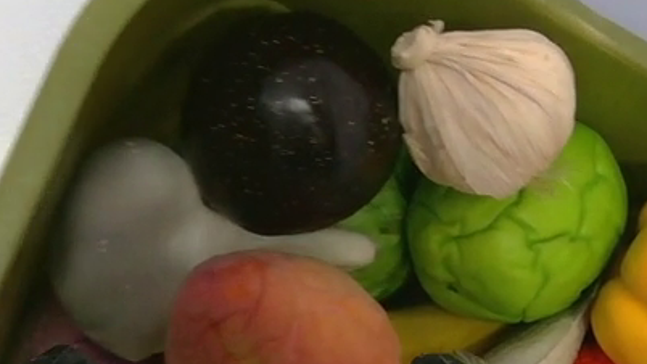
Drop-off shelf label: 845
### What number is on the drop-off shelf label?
The drop-off shelf label is 845.

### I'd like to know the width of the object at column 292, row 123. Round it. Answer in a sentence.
From the image, the width of the object at column 292, row 123 is estimated at 6 cm.

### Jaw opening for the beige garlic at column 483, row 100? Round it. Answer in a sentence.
The beige garlic at column 483, row 100 measures 4 cm across.

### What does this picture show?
It shows an assortment of what look like fruits and vegetables, possibly toy ones, piled together in a green container.

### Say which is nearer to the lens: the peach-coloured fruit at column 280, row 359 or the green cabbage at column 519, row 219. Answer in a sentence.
Between the peach-coloured fruit at column 280, row 359 and the green cabbage at column 519, row 219, the one more in the foreground is the peach-coloured fruit.

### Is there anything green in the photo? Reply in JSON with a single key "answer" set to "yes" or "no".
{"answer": "yes"}

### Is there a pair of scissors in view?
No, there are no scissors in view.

